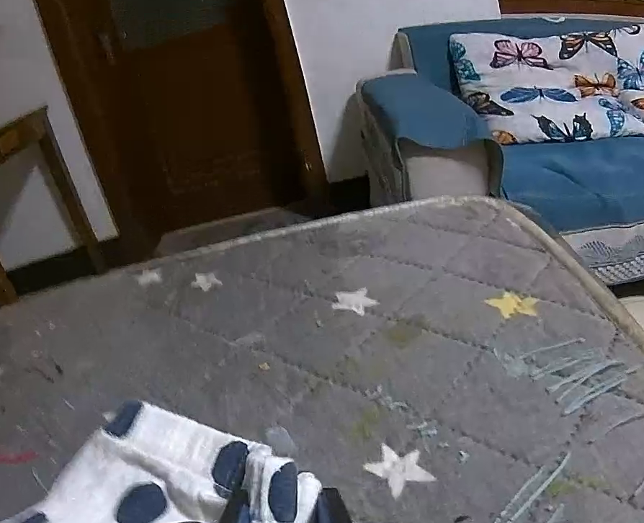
The z-distance from the camera to the spot at (x=148, y=366) is 0.27 meters.
The real-world distance between the spot at (x=220, y=390) and the spot at (x=288, y=40) is approximately 1.78 meters.
Looking through the camera, the spot at (x=81, y=194) is about 2.04 meters away.
Between the spot at (x=220, y=390) and the spot at (x=204, y=130), the one that comes first in depth is the spot at (x=220, y=390).
The distance between the lens and the spot at (x=521, y=129) is 1.50 meters.
